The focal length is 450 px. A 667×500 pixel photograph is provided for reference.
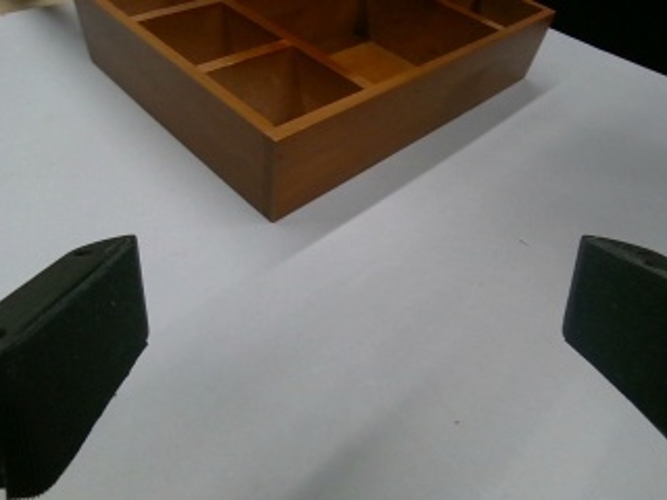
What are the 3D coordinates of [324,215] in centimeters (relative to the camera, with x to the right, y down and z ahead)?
(-0.5, -1.8, 23.4)

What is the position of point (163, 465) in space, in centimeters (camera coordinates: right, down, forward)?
(-5.7, 7.2, 14.8)

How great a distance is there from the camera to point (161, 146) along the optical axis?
0.253 metres

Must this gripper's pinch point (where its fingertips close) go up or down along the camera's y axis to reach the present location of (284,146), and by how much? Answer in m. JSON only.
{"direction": "up", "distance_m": 0.046}

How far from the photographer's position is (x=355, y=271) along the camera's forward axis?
0.696 ft

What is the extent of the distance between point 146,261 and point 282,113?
120mm

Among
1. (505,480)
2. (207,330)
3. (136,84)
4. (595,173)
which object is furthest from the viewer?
(595,173)

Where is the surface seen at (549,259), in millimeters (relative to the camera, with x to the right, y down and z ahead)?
(111, 5, 234)

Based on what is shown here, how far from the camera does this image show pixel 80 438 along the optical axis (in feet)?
0.237

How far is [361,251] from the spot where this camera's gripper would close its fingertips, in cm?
10.9

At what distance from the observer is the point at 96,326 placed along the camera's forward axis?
0.248 ft

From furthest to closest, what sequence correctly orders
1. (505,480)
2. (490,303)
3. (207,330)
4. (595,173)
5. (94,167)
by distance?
1. (595,173)
2. (94,167)
3. (490,303)
4. (207,330)
5. (505,480)

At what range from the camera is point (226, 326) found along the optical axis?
0.608 feet

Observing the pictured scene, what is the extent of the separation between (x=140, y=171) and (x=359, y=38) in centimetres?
21.8

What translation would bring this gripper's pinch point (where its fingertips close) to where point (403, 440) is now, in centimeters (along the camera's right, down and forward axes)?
(1.7, 6.7, 5.2)

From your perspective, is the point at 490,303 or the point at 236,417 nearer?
the point at 236,417

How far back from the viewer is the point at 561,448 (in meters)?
0.170

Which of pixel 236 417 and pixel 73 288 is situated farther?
pixel 236 417

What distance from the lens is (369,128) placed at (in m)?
0.234

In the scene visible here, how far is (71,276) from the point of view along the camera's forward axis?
7.3 cm

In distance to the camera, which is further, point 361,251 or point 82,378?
point 361,251

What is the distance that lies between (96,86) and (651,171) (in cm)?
36.3

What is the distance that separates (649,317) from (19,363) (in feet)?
0.321

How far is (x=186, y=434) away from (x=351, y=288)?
90mm

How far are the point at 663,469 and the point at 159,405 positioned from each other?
0.617 ft

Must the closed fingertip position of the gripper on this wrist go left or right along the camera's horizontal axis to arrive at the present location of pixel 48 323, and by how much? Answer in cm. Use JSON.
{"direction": "left", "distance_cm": 4.9}

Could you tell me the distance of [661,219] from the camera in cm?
26.6
